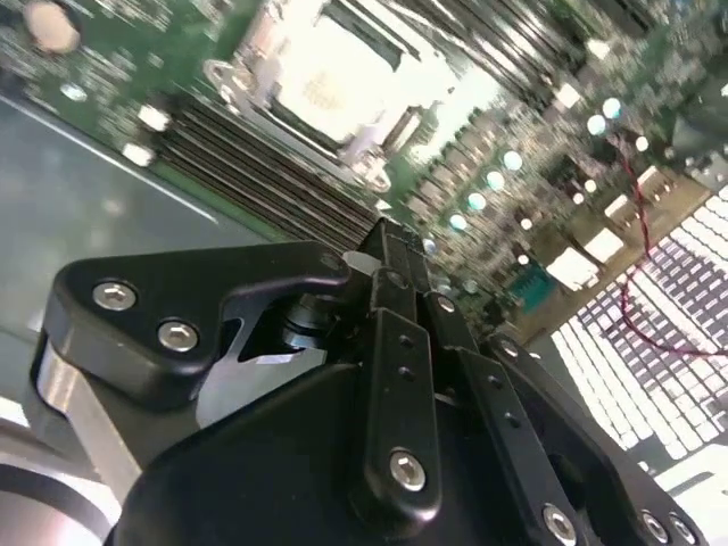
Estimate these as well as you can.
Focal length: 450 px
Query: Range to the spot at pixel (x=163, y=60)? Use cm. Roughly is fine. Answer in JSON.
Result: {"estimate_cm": 21}
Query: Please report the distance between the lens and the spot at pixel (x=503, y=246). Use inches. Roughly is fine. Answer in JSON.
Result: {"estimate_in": 10}
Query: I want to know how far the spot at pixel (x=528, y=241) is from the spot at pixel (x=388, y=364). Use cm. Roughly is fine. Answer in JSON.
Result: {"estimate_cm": 20}
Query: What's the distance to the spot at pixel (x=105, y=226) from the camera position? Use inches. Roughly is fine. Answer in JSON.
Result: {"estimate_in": 9}
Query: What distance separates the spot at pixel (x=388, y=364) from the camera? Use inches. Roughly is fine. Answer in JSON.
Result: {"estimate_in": 3}
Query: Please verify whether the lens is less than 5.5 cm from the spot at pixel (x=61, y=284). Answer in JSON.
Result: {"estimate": false}
